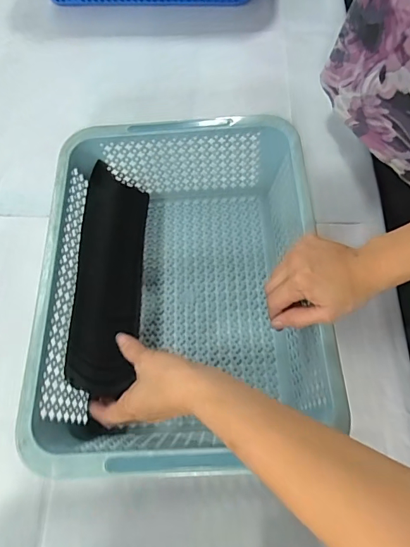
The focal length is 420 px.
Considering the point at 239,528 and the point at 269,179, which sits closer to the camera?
the point at 239,528

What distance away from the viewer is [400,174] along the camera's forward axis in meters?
0.57

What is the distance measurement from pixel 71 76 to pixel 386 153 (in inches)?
21.65

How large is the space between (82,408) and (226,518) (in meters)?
0.19

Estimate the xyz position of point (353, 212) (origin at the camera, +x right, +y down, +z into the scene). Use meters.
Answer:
(0.208, -0.086, 0.577)

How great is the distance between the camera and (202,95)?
0.69 m

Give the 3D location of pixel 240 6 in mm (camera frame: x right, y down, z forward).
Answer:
(70, -531, 783)

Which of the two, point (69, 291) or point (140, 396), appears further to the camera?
point (69, 291)

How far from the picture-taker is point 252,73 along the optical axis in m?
0.70

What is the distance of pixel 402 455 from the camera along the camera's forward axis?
0.46m

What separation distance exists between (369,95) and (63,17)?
0.65 meters

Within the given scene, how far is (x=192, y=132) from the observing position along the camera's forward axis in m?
0.51

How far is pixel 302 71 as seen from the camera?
71.0 cm

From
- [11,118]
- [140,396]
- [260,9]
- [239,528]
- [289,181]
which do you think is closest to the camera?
[140,396]

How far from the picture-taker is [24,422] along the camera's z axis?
384 mm

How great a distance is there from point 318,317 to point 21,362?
36.8 centimetres

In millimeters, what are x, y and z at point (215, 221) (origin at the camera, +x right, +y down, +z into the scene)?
(15, -76, 588)

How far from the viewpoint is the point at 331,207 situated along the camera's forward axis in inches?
22.95

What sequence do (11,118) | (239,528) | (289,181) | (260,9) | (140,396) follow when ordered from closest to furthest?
(140,396)
(239,528)
(289,181)
(11,118)
(260,9)

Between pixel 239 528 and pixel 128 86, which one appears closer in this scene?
pixel 239 528

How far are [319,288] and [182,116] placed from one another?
462 millimetres

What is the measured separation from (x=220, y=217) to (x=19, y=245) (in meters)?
0.29

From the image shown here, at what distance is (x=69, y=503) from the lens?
46.2 cm
